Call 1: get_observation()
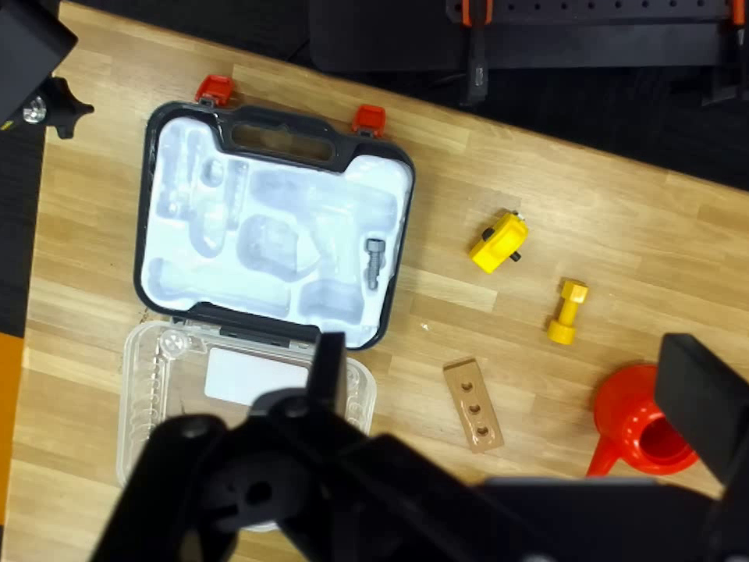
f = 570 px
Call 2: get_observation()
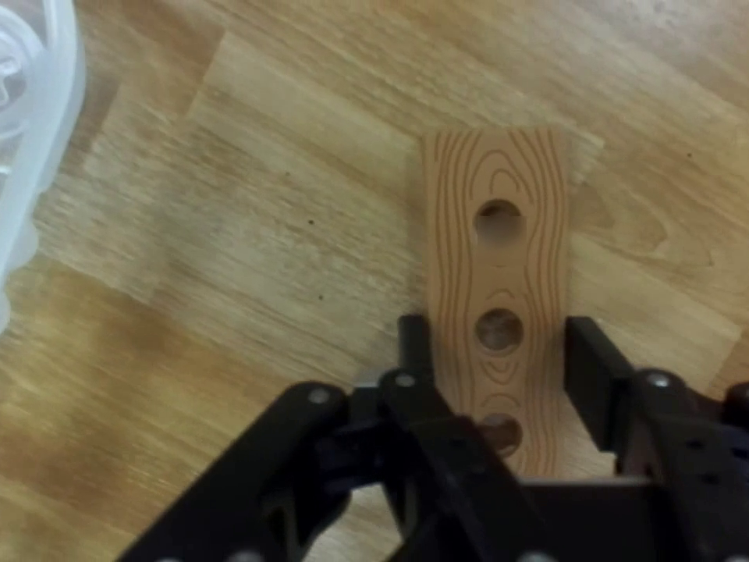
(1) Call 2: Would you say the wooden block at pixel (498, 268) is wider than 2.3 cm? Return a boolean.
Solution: true
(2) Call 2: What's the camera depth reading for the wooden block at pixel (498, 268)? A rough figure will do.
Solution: Along the camera's viewing axis, the wooden block at pixel (498, 268) is 16 cm out.
